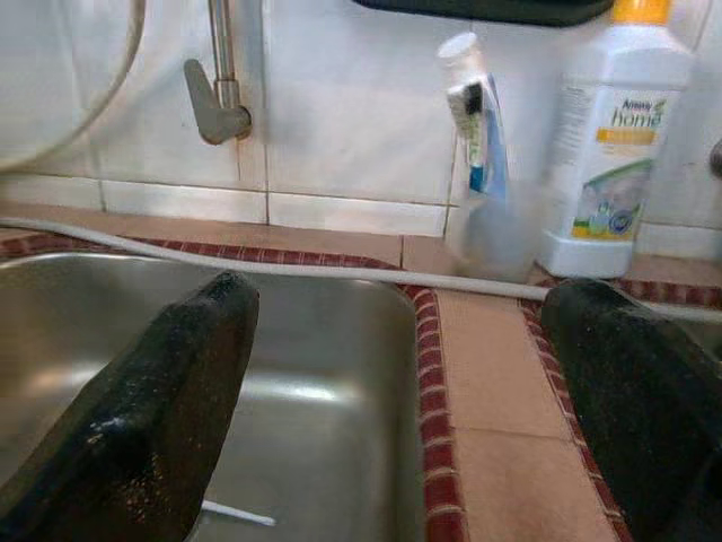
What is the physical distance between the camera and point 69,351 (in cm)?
46.3

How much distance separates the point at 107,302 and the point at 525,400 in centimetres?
40.2

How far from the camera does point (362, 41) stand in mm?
421

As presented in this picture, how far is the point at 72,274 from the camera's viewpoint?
1.446 feet

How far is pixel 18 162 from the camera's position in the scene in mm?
490

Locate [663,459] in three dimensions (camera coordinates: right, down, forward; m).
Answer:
(0.044, 0.028, 0.065)

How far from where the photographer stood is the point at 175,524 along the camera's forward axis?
0.07 metres

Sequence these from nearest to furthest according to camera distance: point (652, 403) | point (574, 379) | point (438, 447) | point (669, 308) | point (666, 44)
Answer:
point (652, 403)
point (574, 379)
point (438, 447)
point (666, 44)
point (669, 308)

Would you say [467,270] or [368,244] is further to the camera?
[368,244]

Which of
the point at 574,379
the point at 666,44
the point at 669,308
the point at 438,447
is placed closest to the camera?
the point at 574,379

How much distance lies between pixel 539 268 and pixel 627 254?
7.8 cm

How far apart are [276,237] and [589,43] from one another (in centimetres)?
32.9

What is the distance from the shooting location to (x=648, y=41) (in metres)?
0.33

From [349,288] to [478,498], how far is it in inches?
9.25

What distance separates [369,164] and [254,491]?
326mm

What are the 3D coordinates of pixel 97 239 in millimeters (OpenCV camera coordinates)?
(-259, -24, 441)

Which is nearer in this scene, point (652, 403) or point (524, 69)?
point (652, 403)

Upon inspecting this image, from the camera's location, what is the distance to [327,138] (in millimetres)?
461

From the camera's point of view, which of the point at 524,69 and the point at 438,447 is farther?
the point at 524,69

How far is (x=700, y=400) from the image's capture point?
0.197 feet

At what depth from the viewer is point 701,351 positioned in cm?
6.7

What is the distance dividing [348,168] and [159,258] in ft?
0.68

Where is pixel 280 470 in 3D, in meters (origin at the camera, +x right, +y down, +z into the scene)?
(-0.072, 0.185, 0.403)
